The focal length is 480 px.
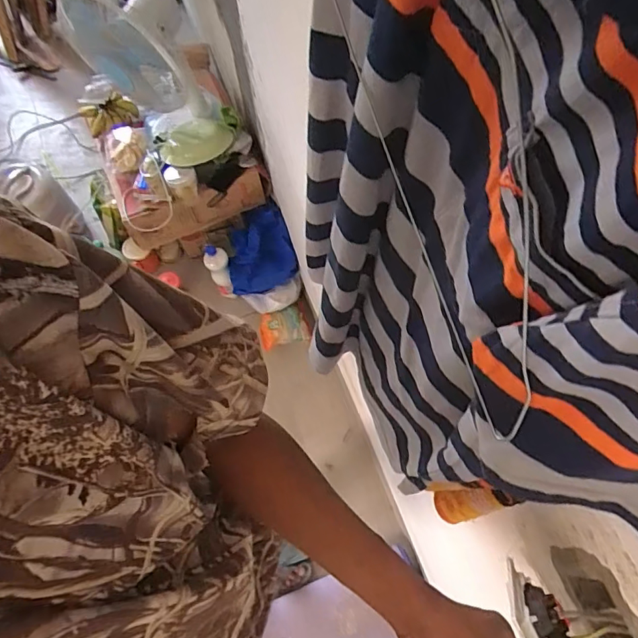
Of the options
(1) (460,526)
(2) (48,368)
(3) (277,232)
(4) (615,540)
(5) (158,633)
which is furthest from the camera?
(3) (277,232)

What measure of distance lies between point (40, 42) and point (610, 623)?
104.53 inches

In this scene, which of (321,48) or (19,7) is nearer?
(321,48)

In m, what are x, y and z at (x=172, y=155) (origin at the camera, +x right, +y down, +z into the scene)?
(-0.398, -0.441, 1.320)

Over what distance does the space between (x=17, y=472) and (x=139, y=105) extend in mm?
1475

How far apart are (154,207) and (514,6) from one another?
51.84 inches

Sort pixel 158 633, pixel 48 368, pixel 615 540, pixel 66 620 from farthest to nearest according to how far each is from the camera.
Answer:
1. pixel 615 540
2. pixel 158 633
3. pixel 66 620
4. pixel 48 368

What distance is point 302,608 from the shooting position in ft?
4.162

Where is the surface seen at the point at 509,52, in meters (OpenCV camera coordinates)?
(0.087, -0.121, 0.225)

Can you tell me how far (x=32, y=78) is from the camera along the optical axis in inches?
81.85

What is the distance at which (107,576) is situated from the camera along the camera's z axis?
0.807ft

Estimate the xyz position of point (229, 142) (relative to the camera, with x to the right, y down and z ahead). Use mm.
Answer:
(-248, -485, 1352)

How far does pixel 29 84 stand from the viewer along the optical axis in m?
2.072

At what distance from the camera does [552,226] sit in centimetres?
20.9

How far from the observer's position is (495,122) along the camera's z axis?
0.815 feet

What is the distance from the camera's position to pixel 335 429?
1.464 m

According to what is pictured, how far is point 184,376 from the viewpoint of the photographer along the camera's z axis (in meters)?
0.254

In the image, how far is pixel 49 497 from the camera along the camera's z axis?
20.1 cm

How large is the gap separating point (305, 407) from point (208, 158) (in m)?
0.781

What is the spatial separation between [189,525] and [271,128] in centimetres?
122.3

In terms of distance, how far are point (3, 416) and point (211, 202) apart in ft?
4.241

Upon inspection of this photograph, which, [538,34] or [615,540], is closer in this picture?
[538,34]
